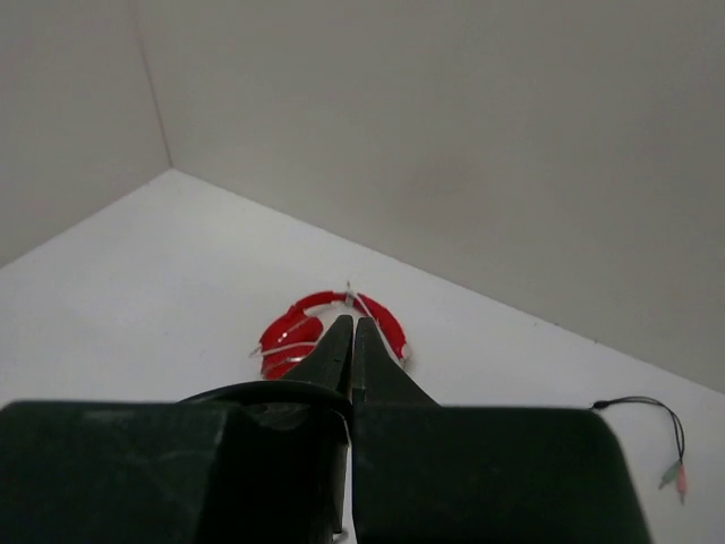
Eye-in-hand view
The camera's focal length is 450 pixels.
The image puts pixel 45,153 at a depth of 67 centimeters.
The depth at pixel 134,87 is 76 centimeters.
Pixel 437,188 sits 64 centimeters from the camera.
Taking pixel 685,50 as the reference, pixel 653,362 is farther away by 24 centimeters.
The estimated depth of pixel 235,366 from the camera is 60 centimeters.
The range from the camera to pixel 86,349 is 59 centimeters.
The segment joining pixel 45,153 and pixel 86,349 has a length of 32 centimeters.
